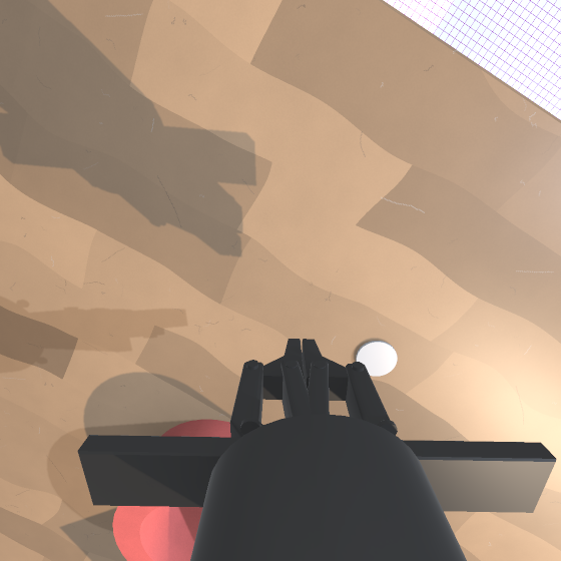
7 inches: is the surface at 19,316 farther than that from the camera? (Y/N) Answer: Y
distance from camera to the coin near 377,358 (inches)? Answer: 7.5 inches
Report the depth value at the surface at 211,44. I need it in inches. Answer: 5.8 inches
Of the surface at 529,529 and the surface at 490,257, which has the smaller depth? Answer: the surface at 490,257
